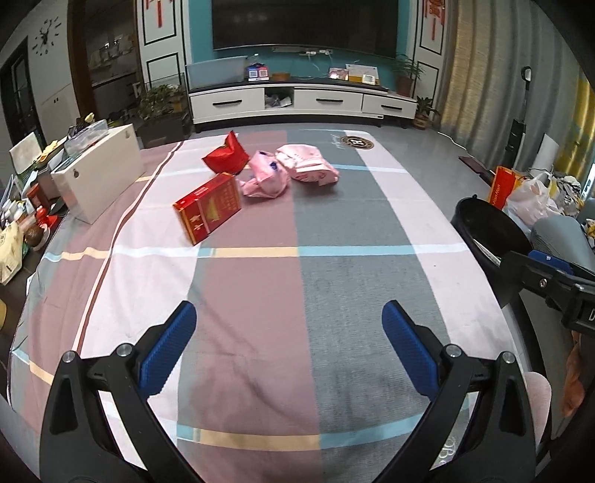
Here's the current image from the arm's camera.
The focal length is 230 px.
depth of the red pouch at (x=225, y=154)
Answer in mm. No need to be exact. About 361 millimetres
Is the distance from the camera to the crumpled pink bag at (x=264, y=178) greater than the distance to the spot at (x=447, y=158)? No
the TV cabinet at (x=301, y=102) vs the chequered cloth at (x=260, y=289), which is further away The TV cabinet
How far does the camera sit from the white box at (x=98, y=172)? Answer in mm. No need to be exact. About 296 millimetres
So how far is the spot at (x=413, y=180) from the flat red box at (x=208, y=208)? Answer in mm. No need to be exact. About 377 millimetres
How far off is the flat red box at (x=208, y=208) from whoever took this picture? Answer in mm. No need to be exact. About 270 millimetres
Does the spot at (x=278, y=61) appear closer to the camera than the spot at (x=293, y=187) in this picture? No
